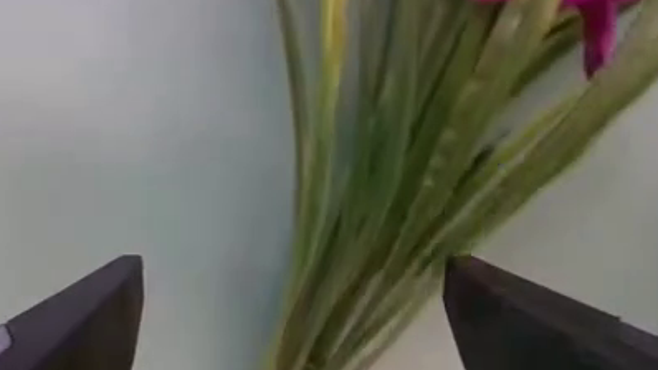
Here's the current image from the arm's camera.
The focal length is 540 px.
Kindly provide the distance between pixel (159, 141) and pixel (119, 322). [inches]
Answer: approx. 2.0 inches
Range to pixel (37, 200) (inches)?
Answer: approx. 4.8 inches
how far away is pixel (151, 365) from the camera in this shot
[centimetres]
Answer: approx. 13.1 centimetres
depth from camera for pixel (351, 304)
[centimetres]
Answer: approx. 12.9 centimetres
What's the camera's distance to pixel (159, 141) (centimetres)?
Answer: approx. 12.3 centimetres
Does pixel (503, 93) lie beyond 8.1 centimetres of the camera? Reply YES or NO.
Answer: YES
